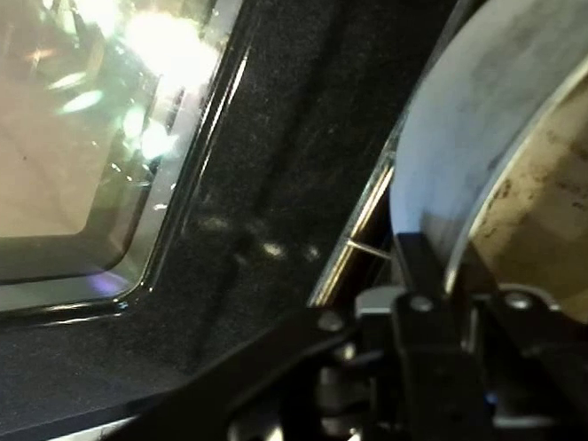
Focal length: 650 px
The distance from the camera to the lowered oven door @ (304,102) is thirty-nine centimetres.
The range from the camera to the oven rack @ (372,196) is twenty-five centimetres.
Comparing how far the spot at pixel (53,133) and the spot at pixel (286,279) are from the camera, the farther is the spot at pixel (286,279).
The photo places the spot at pixel (258,267) at a depth of forty-five centimetres.
In this image, the depth of the spot at pixel (58,114) is roughly thirty-five centimetres.
The spot at pixel (95,123) lies at roughly thirty-seven centimetres from the camera.
From where the picture was taken, the spot at pixel (121,79) is about thirty-six centimetres away.
